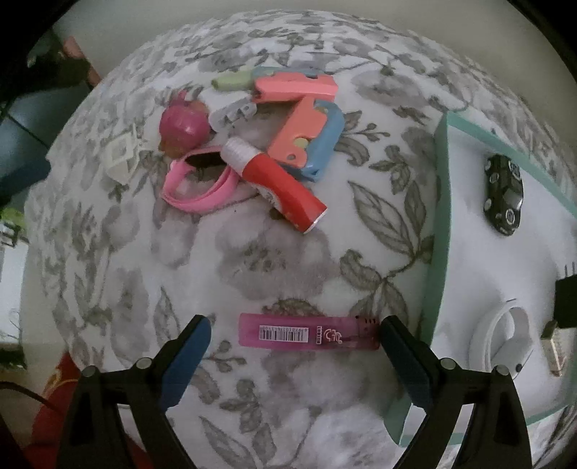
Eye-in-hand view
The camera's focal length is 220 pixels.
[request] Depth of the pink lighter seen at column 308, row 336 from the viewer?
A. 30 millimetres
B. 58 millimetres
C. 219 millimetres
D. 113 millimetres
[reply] D.
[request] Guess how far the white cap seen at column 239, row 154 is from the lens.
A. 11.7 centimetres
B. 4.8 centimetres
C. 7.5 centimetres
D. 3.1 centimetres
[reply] A.
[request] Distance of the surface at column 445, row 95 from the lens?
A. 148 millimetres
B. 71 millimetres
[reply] A.
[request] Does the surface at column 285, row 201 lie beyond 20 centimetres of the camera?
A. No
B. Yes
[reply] A.
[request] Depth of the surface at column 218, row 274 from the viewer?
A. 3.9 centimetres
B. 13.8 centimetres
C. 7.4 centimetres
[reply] B.
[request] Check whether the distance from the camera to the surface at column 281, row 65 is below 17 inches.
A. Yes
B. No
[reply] A.
